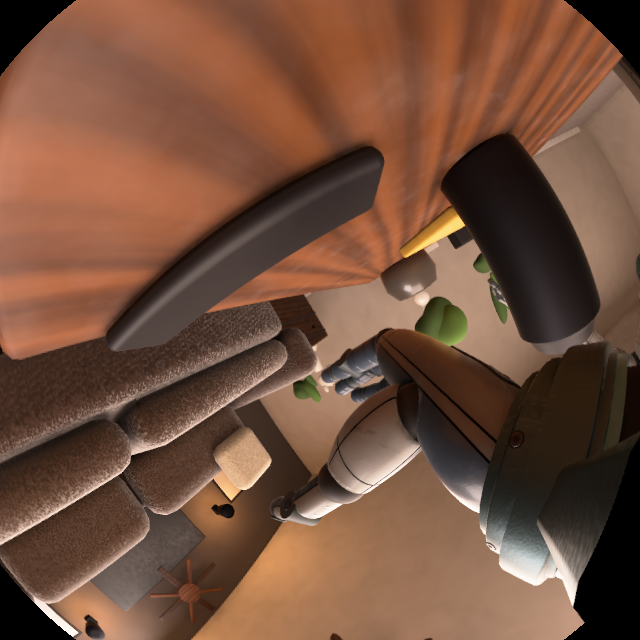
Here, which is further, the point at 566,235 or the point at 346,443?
the point at 566,235

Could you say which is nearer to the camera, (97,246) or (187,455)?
(97,246)

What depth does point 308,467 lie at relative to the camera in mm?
4103

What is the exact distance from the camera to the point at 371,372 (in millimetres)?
180

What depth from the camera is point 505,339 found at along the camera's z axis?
8.497 feet

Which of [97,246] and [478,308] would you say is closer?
[97,246]

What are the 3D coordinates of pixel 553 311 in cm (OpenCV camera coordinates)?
(24.1, -0.9, 16.8)

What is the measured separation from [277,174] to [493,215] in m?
0.215

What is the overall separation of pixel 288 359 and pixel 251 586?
3202 mm

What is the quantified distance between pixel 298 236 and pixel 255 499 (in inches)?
157.31

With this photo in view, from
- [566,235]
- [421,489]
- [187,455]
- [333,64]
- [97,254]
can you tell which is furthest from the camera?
[421,489]

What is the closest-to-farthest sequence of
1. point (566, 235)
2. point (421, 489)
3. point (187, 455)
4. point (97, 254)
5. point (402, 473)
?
point (97, 254)
point (566, 235)
point (187, 455)
point (421, 489)
point (402, 473)

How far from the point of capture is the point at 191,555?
1607 mm

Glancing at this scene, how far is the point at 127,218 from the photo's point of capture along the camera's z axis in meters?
0.069

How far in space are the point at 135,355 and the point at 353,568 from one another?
2871mm

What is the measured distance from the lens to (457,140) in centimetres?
14.3

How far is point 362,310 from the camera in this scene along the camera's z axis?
324.7 centimetres

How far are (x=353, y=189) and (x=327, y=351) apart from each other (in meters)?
3.453

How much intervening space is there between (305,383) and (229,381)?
4.798 ft

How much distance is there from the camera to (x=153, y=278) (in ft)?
0.394

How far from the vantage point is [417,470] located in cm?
273.6

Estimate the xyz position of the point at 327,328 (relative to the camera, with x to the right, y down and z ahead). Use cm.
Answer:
(10.7, 12.2, 347.2)

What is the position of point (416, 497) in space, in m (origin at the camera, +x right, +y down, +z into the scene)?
(1.183, 2.176, 2.252)
